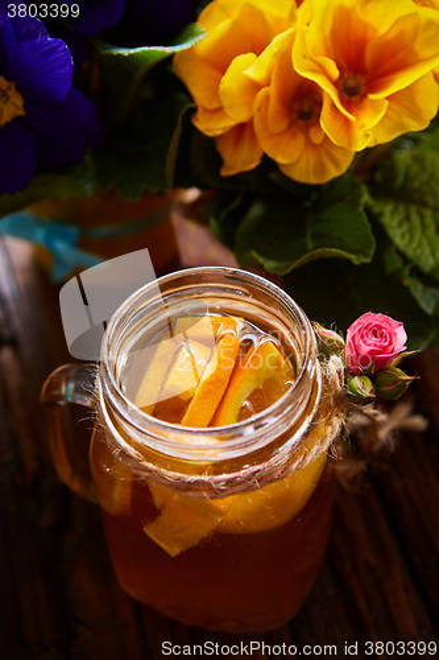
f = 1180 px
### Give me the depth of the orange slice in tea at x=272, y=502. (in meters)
Looks like 0.386 m.

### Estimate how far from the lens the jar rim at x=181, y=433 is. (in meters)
Looks like 0.355 m.

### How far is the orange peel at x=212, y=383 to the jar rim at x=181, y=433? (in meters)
About 0.025 m, straight-line.

